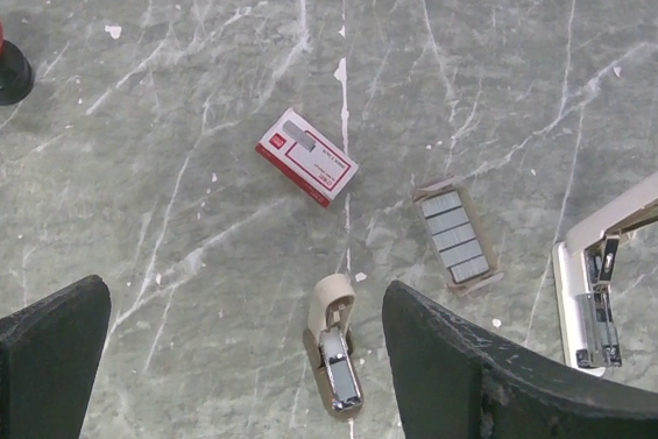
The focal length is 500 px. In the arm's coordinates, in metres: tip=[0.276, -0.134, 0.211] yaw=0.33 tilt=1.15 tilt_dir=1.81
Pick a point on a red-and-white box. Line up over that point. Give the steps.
Red-and-white box: at (295, 146)
Going straight down, the gripper lands at: (198, 328)
Gap right in the image ≈ 0.063 m
Gap up in the image ≈ 0.131 m
Image right, in the arm's axes = (cos(yaw), sin(yaw)) = (cos(0.33), sin(0.33)) = (0.946, 0.324)
Image up, in the arm's axes = (-sin(yaw), cos(yaw)) = (-0.324, 0.946)
Move = gap right * image right + gap up * image up = 0.063 * (0.946, 0.324) + 0.131 * (-0.324, 0.946) = (0.017, 0.144) m
New position = tip + move = (0.276, -0.134) + (0.017, 0.144) = (0.293, 0.010) m
Length of the move = sqrt(0.017^2 + 0.144^2) = 0.145 m
Lined up before moving (within 0.02 m)? 0.145 >= 0.02, so no
